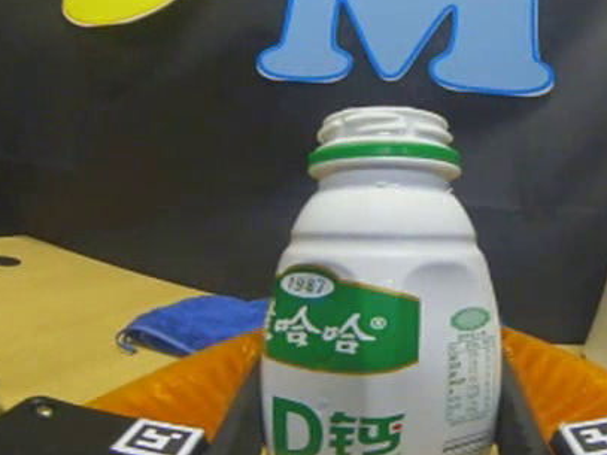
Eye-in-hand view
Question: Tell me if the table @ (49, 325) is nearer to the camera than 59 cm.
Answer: Yes.

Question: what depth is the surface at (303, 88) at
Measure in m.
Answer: 0.507 m.

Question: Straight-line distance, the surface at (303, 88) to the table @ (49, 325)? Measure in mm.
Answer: 415 mm.

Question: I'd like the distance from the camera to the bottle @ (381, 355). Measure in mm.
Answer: 92 mm.

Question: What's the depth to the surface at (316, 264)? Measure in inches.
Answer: 3.9 in.

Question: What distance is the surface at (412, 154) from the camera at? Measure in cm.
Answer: 10.3 cm.

